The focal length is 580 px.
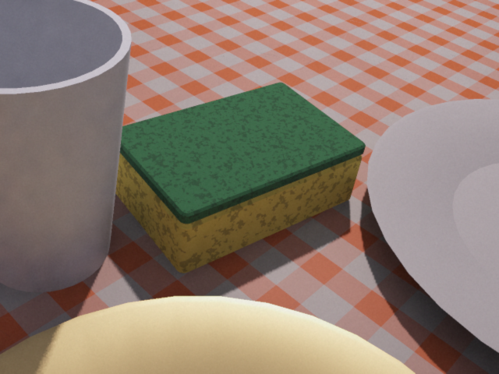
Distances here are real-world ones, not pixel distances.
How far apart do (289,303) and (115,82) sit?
11.8 centimetres

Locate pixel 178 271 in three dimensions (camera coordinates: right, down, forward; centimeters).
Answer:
(-3.0, 3.6, 25.1)

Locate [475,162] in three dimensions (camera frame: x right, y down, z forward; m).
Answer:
(0.130, -0.014, 0.334)

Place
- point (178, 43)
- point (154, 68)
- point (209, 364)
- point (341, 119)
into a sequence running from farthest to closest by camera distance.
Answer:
point (178, 43) → point (154, 68) → point (341, 119) → point (209, 364)

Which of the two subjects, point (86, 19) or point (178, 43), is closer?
point (86, 19)

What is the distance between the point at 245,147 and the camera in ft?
0.879

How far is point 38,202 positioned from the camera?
0.656ft

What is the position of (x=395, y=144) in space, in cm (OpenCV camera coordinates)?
(8.0, -2.3, 32.0)

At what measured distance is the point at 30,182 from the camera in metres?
0.192

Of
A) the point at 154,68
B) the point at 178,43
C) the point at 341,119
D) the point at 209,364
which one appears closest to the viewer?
the point at 209,364

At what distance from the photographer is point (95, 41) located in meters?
0.223

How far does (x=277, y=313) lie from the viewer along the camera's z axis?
0.724 feet

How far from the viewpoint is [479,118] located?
14.01 inches

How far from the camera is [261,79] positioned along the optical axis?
0.392m

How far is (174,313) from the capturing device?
21.7 centimetres

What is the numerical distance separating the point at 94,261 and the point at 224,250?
0.056m

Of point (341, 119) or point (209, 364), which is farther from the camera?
point (341, 119)

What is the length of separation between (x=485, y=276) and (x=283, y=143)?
11.0cm

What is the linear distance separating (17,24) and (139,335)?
5.00 inches

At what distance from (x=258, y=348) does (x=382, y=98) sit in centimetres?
23.1

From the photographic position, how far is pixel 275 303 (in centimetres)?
24.6

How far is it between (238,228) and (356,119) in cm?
14.6

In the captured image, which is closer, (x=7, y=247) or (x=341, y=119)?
(x=7, y=247)
